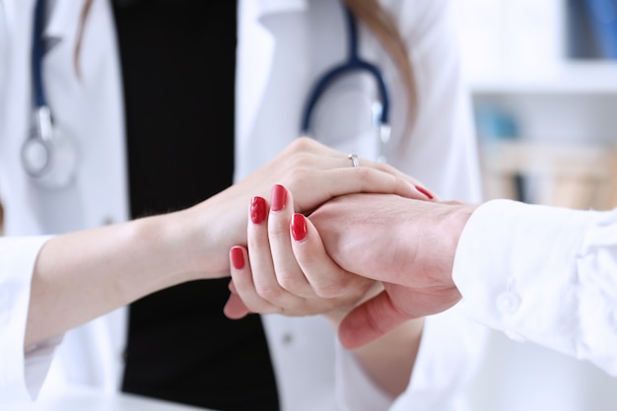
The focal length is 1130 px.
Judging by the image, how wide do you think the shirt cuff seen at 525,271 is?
4.0 in.
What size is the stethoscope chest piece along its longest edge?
2.9 in.
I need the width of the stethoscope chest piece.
2.0 in.
